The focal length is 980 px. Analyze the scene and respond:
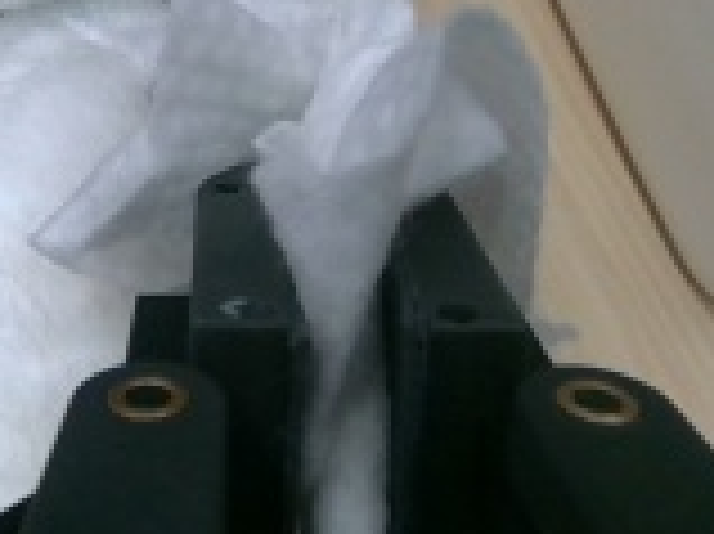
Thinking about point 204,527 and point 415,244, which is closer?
point 204,527

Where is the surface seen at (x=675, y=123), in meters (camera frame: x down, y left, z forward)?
(-0.044, -0.095, 0.308)

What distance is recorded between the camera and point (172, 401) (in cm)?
7.1

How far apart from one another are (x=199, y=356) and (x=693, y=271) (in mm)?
275

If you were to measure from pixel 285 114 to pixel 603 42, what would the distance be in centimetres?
24.7

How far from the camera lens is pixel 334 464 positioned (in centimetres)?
8.6

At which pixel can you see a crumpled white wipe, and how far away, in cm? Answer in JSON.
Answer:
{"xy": [285, 91], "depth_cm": 10.8}

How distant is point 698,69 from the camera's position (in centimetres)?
29.1

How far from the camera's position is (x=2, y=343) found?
118mm

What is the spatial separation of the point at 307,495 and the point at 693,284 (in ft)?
0.896

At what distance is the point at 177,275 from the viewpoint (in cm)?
11.3

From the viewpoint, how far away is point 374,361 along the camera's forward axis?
3.49 inches

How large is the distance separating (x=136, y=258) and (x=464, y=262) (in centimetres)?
4.2

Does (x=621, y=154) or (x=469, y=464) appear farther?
(x=621, y=154)

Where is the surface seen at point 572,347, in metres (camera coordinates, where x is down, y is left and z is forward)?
(0.024, -0.065, 0.321)

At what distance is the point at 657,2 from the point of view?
297mm

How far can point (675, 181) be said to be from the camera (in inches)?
12.48
